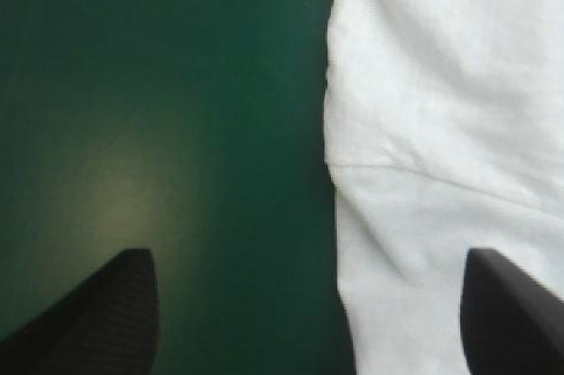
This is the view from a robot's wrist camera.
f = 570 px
claw alignment to the white T-shirt seen at (505,99) = 7.3 centimetres right, 0.9 centimetres up
the white T-shirt seen at (505,99) z-depth = 21.7 centimetres
